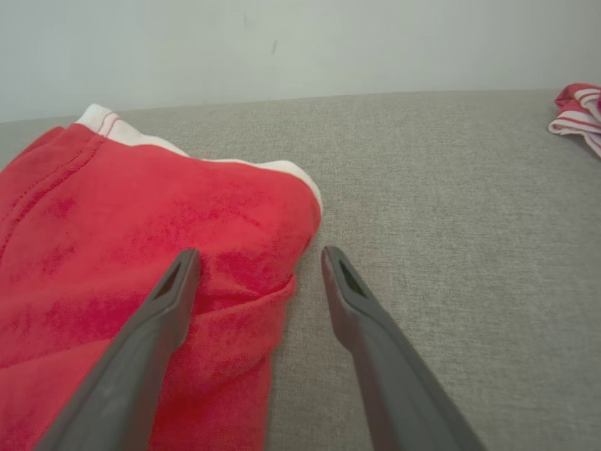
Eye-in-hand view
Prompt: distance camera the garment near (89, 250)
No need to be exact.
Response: 12 centimeters

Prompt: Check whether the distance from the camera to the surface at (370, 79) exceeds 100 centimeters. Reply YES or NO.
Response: NO

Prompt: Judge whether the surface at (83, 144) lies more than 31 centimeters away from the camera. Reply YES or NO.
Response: NO

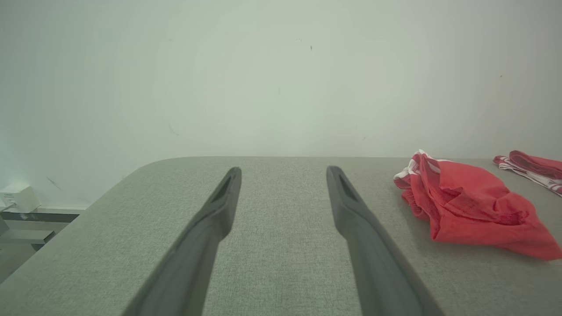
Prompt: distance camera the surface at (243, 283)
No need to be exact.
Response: 22 centimeters

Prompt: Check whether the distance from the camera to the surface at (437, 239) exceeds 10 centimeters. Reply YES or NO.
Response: YES

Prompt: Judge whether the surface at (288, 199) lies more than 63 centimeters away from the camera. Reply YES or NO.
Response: NO

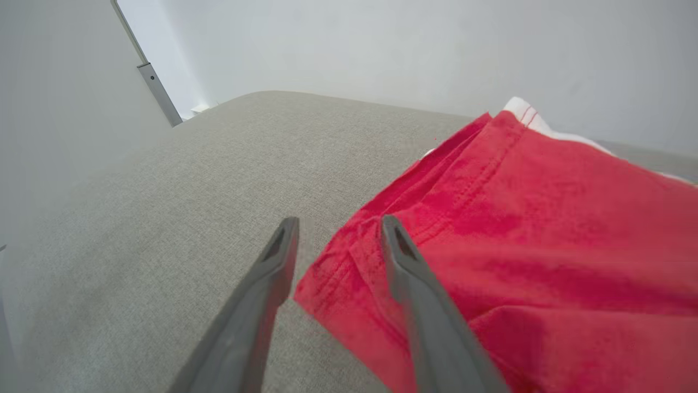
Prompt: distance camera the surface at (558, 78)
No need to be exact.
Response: 38 centimeters

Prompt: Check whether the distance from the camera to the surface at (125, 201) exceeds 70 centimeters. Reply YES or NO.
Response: NO

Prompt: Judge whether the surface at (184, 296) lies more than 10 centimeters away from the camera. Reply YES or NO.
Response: YES

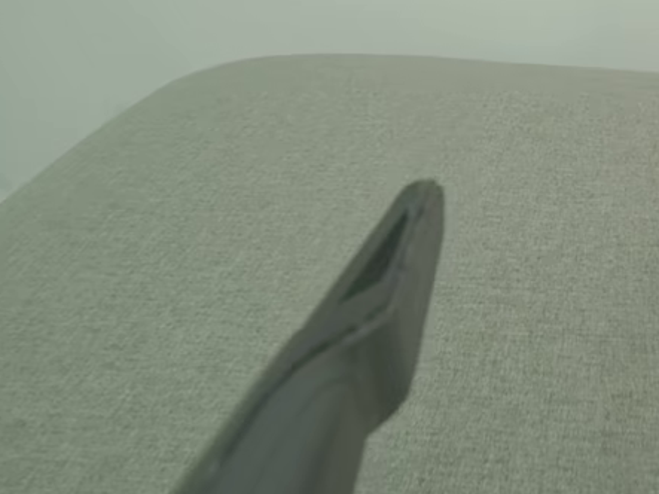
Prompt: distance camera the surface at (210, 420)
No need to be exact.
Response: 26 centimeters

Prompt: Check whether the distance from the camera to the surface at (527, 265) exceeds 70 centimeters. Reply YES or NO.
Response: NO

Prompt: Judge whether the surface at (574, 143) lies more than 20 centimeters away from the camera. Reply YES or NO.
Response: YES

